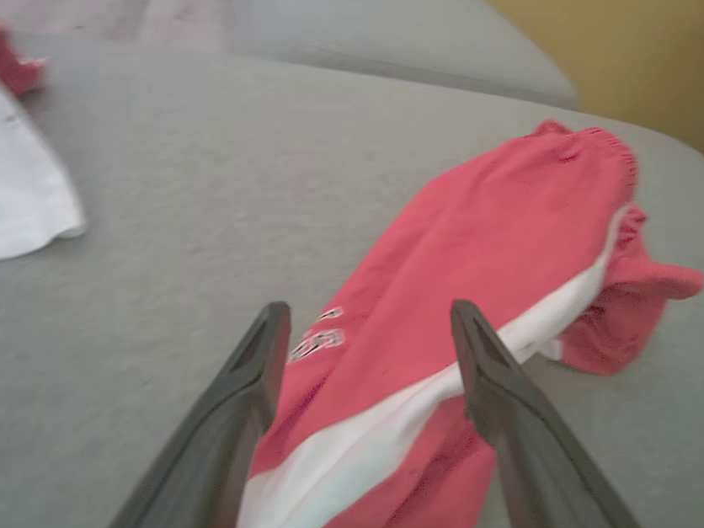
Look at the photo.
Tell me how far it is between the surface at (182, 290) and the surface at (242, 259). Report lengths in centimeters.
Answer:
Approx. 3.4 centimeters
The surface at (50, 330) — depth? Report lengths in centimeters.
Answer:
Approx. 16.8 centimeters
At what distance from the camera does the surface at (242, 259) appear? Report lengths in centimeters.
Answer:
Approx. 21.4 centimeters
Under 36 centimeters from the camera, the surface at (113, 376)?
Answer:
Yes
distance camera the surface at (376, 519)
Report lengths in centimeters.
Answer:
Approx. 13.3 centimeters
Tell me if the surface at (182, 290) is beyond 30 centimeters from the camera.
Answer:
No
